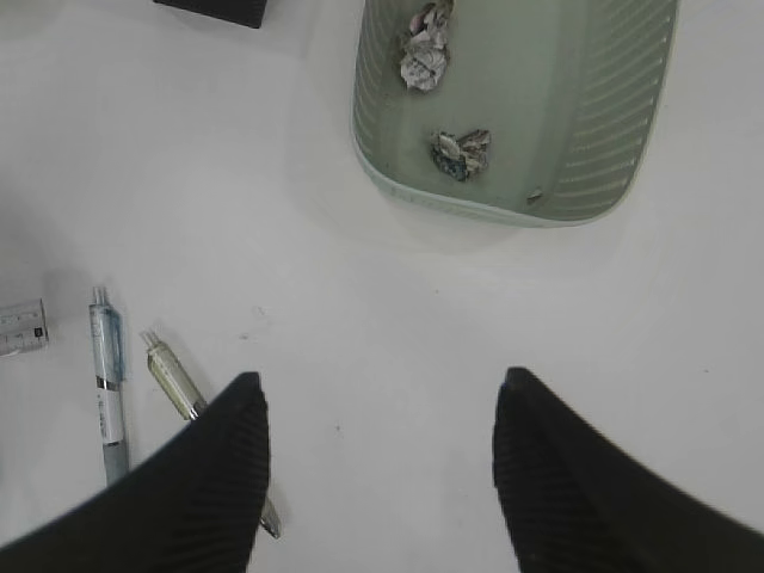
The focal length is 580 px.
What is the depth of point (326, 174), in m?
0.380
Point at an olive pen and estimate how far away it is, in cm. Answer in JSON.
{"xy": [180, 382], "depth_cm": 35.9}
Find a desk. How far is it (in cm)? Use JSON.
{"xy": [394, 310], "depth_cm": 37.6}
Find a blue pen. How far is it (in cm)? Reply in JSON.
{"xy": [109, 382], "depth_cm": 35.6}
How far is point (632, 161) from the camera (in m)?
0.302
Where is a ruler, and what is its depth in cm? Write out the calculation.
Location: (22, 328)
Edge pixels: (17, 304), (25, 352)
Apparent size = √((25 - 17)² + (352 - 304)²) = 49 px
Real size ≈ 2.9 cm
Depth = focal length · real size / apparent size = 580 · 2.9 / 49 = 34.3 cm
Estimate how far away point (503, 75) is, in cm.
39.0
